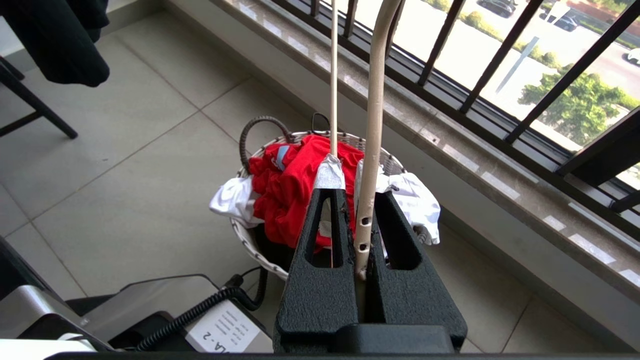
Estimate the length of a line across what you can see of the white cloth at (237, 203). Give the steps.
True span ≈ 8.3 cm
Edge pixels: (210, 209), (254, 200)
Apparent span = √((254 - 210)² + (209 - 200)²) = 45 px
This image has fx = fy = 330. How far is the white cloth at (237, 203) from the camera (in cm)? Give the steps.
Distance from the camera = focal length × true span / apparent span = 330 × 8.3 / 45 = 60.9 cm
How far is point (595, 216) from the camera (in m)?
0.724
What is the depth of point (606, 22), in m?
0.538
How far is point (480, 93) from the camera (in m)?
0.800
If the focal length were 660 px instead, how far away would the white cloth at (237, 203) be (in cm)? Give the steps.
Distance from the camera = focal length × true span / apparent span = 660 × 8.3 / 45 = 121.7 cm
